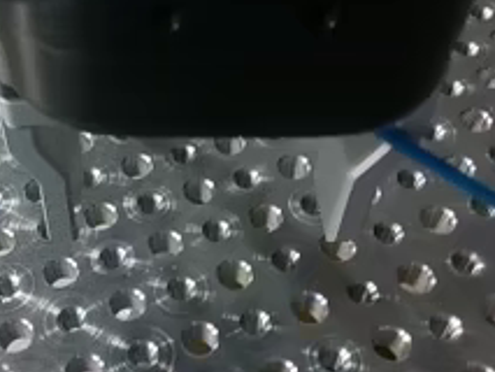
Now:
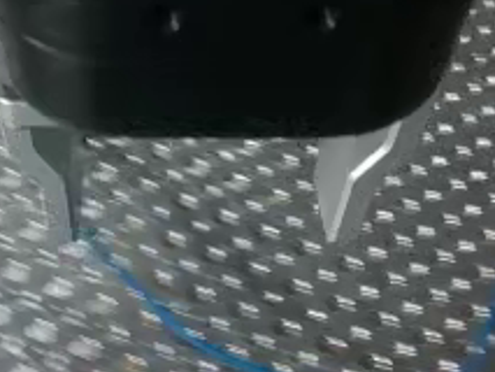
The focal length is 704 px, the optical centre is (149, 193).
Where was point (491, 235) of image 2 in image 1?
out of view
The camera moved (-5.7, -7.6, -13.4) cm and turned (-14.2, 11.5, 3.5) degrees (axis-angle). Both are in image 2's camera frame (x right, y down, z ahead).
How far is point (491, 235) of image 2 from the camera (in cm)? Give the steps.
Match in image 1: out of view, so can't triangulate
Depth by eye ≈ 34.1 cm
